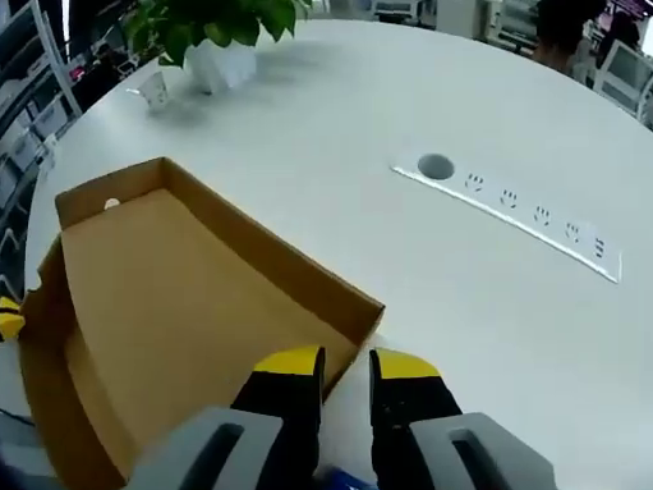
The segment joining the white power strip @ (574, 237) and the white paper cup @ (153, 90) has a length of 0.788 m.
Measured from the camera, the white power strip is 0.211 m away.
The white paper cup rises 0.075 m from the table.
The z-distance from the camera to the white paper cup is 0.452 m.
